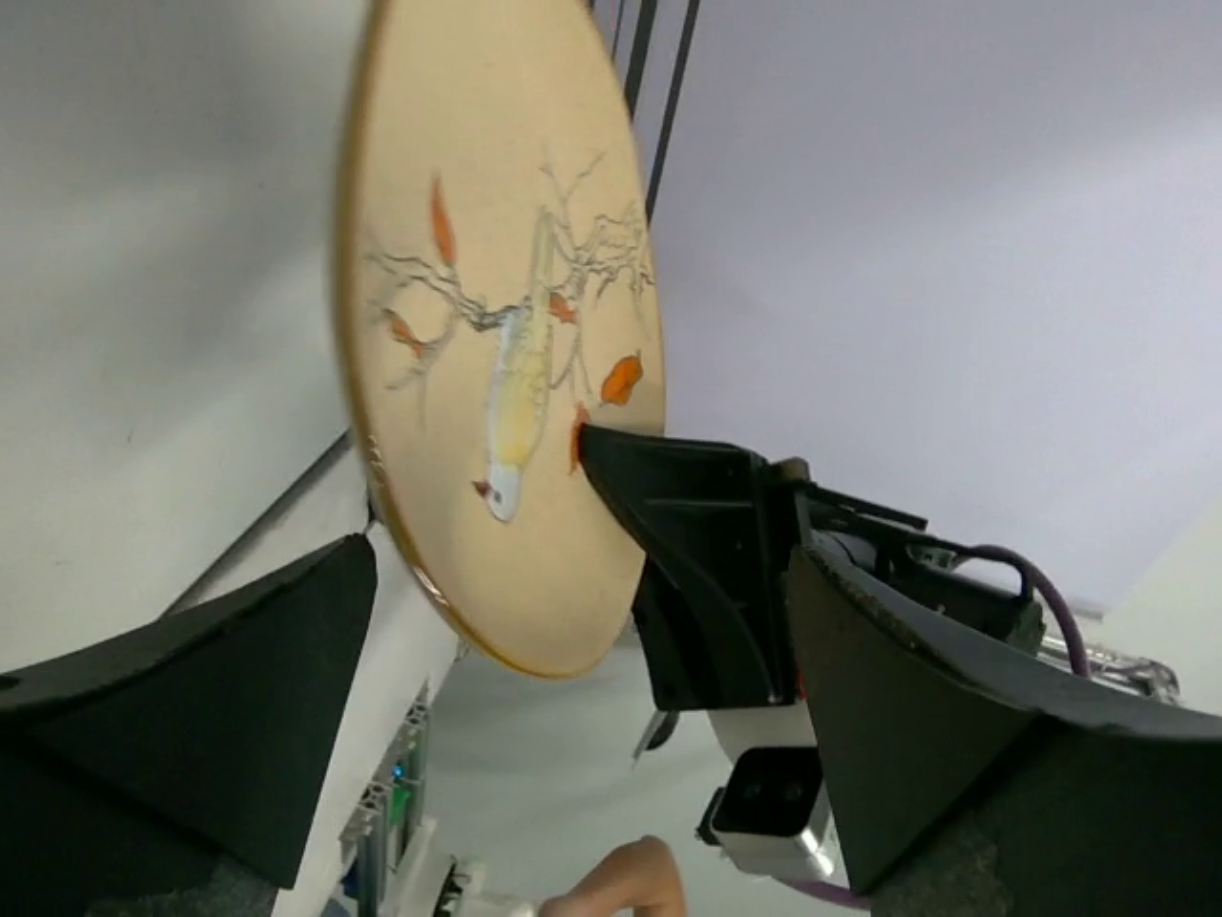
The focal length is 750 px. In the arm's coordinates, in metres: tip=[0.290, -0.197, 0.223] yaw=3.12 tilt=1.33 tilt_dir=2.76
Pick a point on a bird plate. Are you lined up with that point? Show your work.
Bird plate: at (499, 325)
Spot straight below the gripper: (425, 510)
Error right in the image ≈ 0.060 m
Error up in the image ≈ -0.031 m, after correcting for the viewing angle (in raw pixels, the point is above the landing spot)
Image right, in the arm's axes = (cos(yaw), sin(yaw)) = (cos(3.12), sin(3.12)) = (-1.000, 0.022)
Image up, in the arm's axes = (-sin(yaw), cos(yaw)) = (-0.022, -1.000)
Move = error right × image right + error up × image up = 0.060 × (-1.000, 0.022) + (-0.031) × (-0.022, -1.000) = (-0.059, 0.032) m
Target = tip + move = (0.290, -0.197) + (-0.059, 0.032) = (0.231, -0.165) m
Distance to move = √((-0.059)² + 0.032²) = 0.067 m
Lined up (within 0.02 m)? 0.067 ≥ 0.02, so no
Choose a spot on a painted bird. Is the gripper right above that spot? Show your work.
Painted bird: at (520, 390)
Spot straight below the gripper: (425, 510)
Error right in the image ≈ 0.051 m
Error up in the image ≈ -0.051 m, after correcting for the viewing angle (in raw pixels, the point is above the landing spot)
Image right, in the arm's axes = (cos(yaw), sin(yaw)) = (cos(3.12), sin(3.12)) = (-1.000, 0.022)
Image up, in the arm's axes = (-sin(yaw), cos(yaw)) = (-0.022, -1.000)
Move = error right × image right + error up × image up = 0.051 × (-1.000, 0.022) + (-0.051) × (-0.022, -1.000) = (-0.050, 0.052) m
Target = tip + move = (0.290, -0.197) + (-0.050, 0.052) = (0.240, -0.145) m
Distance to move = √((-0.050)² + 0.052²) = 0.072 m
Lined up (within 0.02 m)? 0.072 ≥ 0.02, so no
